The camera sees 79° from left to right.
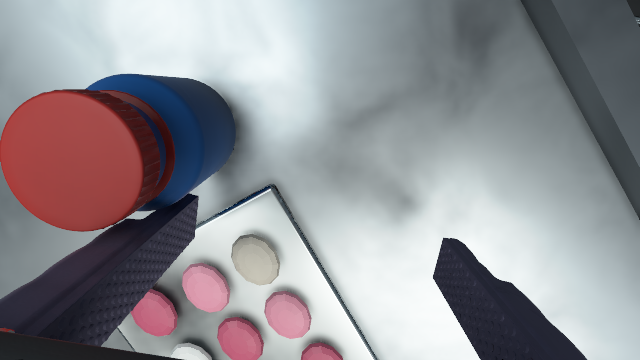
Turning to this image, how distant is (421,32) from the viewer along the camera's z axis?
8.63 inches

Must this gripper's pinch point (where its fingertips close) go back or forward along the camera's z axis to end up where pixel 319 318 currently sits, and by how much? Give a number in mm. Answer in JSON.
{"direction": "forward", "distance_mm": 45}

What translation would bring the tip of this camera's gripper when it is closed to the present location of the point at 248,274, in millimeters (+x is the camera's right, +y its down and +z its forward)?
(-42, 27, 29)

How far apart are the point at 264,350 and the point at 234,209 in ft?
0.323

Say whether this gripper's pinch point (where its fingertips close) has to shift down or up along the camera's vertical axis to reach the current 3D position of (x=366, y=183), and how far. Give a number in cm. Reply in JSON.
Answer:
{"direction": "up", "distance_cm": 2.8}

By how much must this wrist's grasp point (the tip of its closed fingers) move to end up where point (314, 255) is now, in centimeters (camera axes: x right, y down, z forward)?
(-0.3, 1.7, 3.6)

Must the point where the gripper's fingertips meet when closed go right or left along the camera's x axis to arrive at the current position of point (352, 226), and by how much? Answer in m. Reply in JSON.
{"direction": "right", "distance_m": 0.021}

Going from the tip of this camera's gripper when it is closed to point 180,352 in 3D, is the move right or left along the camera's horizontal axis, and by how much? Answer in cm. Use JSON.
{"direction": "left", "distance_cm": 8.9}

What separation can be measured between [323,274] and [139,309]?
116mm

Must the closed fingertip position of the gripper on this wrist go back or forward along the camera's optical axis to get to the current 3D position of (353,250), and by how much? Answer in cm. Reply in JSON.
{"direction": "forward", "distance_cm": 4.4}

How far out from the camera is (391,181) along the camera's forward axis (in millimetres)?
239

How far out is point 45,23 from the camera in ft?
0.721

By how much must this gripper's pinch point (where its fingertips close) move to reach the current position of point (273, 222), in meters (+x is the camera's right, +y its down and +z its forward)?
(-0.027, -0.005, 0.030)

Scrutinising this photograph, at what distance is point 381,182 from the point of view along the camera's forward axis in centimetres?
23.9

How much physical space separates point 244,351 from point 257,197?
100 millimetres

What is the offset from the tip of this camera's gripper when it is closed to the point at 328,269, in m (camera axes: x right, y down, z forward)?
(0.006, 0.028, 0.047)

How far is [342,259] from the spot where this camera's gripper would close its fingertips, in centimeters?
5.2

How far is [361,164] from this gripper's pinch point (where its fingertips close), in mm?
57

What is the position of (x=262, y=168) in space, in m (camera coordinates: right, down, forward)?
(-0.035, -0.007, 0.238)

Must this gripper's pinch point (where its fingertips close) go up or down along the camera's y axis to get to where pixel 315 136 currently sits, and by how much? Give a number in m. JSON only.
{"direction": "up", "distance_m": 0.056}
